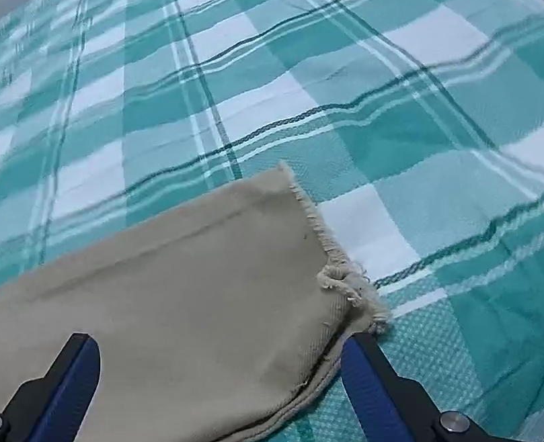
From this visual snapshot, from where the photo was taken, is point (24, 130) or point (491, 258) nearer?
point (491, 258)

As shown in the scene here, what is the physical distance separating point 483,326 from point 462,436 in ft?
0.322

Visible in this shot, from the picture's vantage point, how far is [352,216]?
0.236 m

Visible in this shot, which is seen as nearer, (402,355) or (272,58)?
(402,355)

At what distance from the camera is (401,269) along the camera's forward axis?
192 millimetres

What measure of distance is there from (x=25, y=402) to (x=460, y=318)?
0.160 m

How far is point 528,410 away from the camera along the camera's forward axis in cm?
13.1

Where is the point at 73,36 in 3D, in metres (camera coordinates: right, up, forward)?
(-0.353, 0.345, 0.643)

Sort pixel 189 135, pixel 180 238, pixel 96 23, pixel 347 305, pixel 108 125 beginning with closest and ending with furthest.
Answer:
pixel 347 305, pixel 180 238, pixel 189 135, pixel 108 125, pixel 96 23

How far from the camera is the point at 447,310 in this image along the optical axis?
0.165 metres

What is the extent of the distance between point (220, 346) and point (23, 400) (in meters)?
0.124

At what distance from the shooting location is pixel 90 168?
36.1cm

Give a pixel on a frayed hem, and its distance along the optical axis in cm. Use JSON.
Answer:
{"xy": [347, 281], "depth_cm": 18.2}

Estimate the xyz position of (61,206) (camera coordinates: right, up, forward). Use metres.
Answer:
(-0.187, 0.014, 0.336)

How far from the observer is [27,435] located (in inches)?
2.46

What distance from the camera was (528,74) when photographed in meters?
0.256

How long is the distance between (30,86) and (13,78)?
126mm

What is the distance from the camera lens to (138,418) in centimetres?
17.1
